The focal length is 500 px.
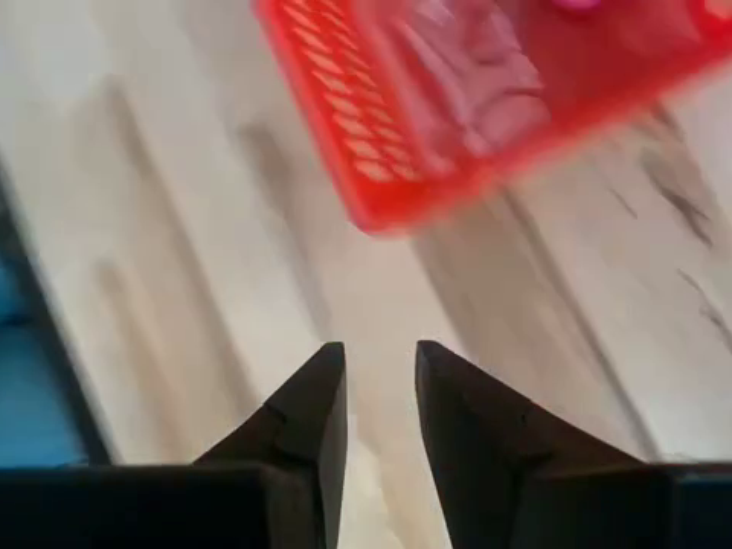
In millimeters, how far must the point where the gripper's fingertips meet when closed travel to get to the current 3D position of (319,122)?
63

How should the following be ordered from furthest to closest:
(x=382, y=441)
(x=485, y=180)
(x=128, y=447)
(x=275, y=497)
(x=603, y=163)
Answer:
(x=128, y=447), (x=382, y=441), (x=603, y=163), (x=485, y=180), (x=275, y=497)

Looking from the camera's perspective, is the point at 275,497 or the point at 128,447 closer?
the point at 275,497

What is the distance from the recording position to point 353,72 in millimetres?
157

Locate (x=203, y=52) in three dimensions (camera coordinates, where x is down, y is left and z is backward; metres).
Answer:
(-0.092, 0.067, -0.203)

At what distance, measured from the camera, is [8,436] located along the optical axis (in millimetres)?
648

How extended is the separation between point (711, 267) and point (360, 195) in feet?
0.355

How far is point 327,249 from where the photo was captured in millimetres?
192

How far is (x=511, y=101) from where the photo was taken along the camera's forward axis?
16.3cm

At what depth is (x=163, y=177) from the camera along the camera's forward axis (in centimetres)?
21.5

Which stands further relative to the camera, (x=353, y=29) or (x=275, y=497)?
(x=353, y=29)

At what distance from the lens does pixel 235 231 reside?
205 mm

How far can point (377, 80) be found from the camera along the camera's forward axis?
17.2cm

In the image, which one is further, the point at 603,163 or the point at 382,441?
the point at 382,441

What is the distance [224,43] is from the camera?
19.9cm

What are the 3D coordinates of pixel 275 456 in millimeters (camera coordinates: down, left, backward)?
(22, 11, -59)

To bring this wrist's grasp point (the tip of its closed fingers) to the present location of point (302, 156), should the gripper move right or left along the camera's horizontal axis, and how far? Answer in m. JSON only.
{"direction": "left", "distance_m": 0.030}

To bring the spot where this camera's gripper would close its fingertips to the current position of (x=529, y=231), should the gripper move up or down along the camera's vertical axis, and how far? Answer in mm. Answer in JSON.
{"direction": "up", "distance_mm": 34}

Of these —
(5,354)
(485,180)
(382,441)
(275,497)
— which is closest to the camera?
(275,497)

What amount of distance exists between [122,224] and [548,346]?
0.189 metres

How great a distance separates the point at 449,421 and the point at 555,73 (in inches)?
4.87

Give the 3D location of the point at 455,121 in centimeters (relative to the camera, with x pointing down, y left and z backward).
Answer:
(-5.2, -3.0, -16.9)

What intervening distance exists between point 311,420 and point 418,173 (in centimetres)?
11.5

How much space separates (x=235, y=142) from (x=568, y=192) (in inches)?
5.02

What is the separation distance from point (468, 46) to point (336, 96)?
0.187ft

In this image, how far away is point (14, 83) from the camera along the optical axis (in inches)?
9.52

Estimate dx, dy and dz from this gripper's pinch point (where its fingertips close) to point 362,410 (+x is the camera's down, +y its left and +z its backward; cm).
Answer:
(3.3, 0.7, -8.3)
